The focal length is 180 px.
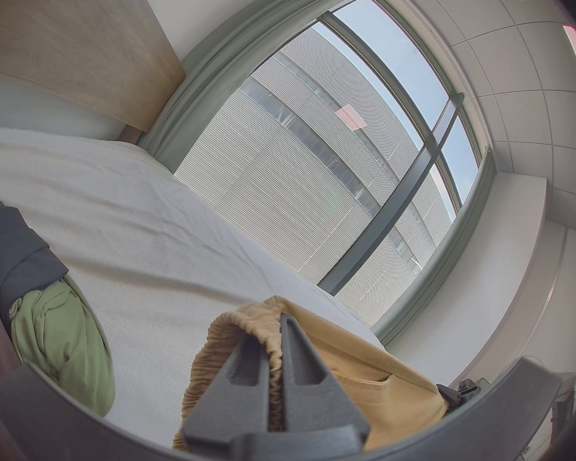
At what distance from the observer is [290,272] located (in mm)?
1009

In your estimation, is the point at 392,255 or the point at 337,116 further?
the point at 392,255

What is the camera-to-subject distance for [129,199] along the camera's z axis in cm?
34.9

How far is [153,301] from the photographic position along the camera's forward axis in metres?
0.220

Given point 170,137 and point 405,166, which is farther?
point 405,166

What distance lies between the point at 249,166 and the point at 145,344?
1.029 meters

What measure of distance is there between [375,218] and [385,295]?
753mm

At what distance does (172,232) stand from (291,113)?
1.014m

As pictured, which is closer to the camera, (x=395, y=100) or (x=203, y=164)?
(x=203, y=164)

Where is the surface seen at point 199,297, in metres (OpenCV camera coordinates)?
(-0.167, 0.131, 0.308)

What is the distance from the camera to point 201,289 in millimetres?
330

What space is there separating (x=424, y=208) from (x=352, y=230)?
0.764 metres

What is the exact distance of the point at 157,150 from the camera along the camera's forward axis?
74.8cm

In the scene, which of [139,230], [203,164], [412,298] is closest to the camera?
[139,230]

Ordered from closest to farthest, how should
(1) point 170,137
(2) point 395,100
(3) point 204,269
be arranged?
1. (3) point 204,269
2. (1) point 170,137
3. (2) point 395,100

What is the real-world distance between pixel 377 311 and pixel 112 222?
1.951 m

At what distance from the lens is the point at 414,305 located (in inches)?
59.55

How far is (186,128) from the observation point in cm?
75.1

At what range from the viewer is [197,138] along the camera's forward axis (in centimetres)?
81.2

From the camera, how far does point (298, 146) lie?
1082 mm

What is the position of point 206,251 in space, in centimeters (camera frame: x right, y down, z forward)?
(-23.3, 6.2, 48.6)

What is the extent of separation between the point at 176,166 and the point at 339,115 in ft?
3.616

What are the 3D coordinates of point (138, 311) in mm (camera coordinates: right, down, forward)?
(-202, 115, 185)
